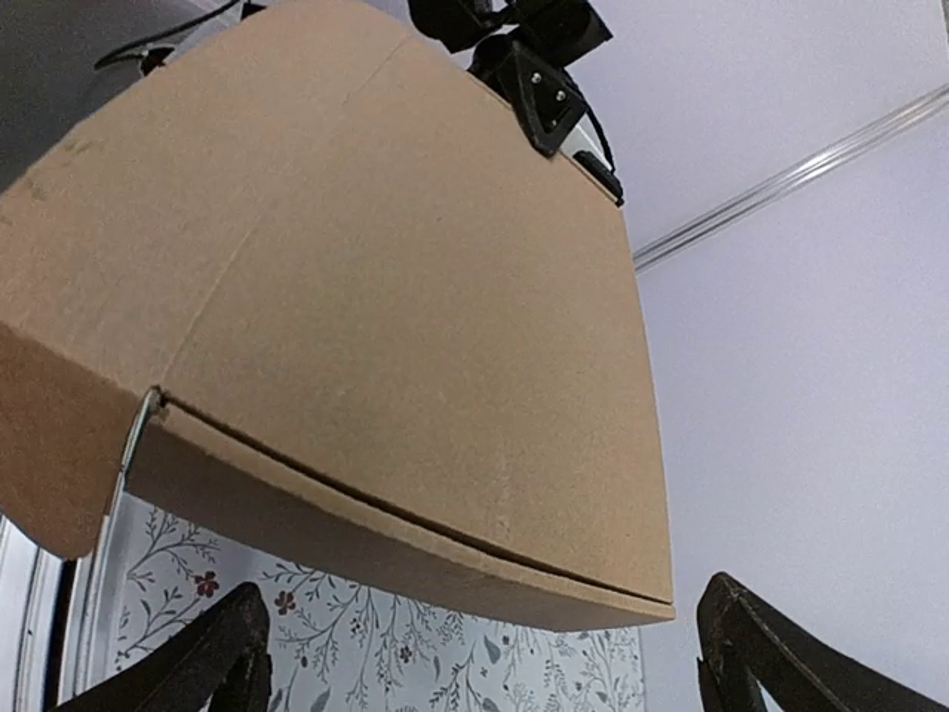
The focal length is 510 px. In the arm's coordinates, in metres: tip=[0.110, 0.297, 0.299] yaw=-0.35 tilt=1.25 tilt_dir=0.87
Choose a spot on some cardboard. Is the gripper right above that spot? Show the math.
Cardboard: at (307, 233)
Where the gripper would land: (442, 620)
Gap right in the picture ≈ -0.051 m
Gap up in the picture ≈ 0.086 m
Picture right, in the arm's axes = (cos(yaw), sin(yaw)) = (cos(-0.35), sin(-0.35)) = (0.939, -0.343)
Picture up, in the arm's axes = (-sin(yaw), cos(yaw)) = (0.343, 0.939)
Move = gap right × picture right + gap up × picture up = -0.051 × (0.939, -0.343) + 0.086 × (0.343, 0.939) = (-0.018, 0.098) m
Target = tip + move = (0.110, 0.297) + (-0.018, 0.098) = (0.092, 0.395) m
Distance to move = √((-0.018)² + 0.098²) = 0.100 m
Lined up (within 0.02 m)? 0.100 ≥ 0.02, so no
